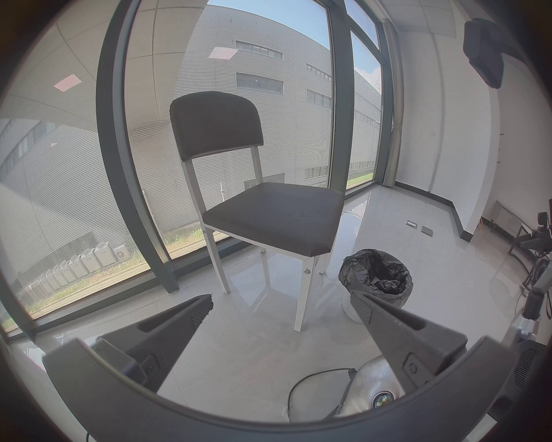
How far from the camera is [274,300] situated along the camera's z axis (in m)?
0.610

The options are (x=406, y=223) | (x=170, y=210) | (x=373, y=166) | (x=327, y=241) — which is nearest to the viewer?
(x=327, y=241)

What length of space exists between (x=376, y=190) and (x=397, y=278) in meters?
1.941

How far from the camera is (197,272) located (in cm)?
73.8

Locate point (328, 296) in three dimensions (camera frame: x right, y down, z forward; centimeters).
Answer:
(24.1, 34.3, 61.8)

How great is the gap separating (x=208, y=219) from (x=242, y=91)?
28.46 inches

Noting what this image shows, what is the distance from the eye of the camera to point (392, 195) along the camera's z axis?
1768 millimetres

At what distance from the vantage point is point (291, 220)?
34.4 centimetres

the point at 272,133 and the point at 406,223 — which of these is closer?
the point at 272,133

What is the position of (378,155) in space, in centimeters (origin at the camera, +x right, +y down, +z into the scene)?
(170.5, -108.6, 204.1)

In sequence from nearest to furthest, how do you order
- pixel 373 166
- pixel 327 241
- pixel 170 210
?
pixel 327 241
pixel 170 210
pixel 373 166

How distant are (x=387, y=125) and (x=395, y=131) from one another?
0.512 ft

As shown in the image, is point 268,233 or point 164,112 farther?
point 164,112

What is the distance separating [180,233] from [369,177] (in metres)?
2.564

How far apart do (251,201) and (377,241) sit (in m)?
0.964

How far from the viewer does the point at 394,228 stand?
1.069m

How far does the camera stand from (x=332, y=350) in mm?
407

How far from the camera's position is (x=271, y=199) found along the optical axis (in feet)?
1.510

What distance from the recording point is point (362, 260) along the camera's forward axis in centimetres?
49.6

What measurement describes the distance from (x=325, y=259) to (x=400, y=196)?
1.963m

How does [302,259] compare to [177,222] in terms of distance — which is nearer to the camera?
[302,259]

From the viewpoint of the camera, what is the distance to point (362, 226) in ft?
3.663

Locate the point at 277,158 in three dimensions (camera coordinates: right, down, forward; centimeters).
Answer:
(1.1, -41.7, 94.2)
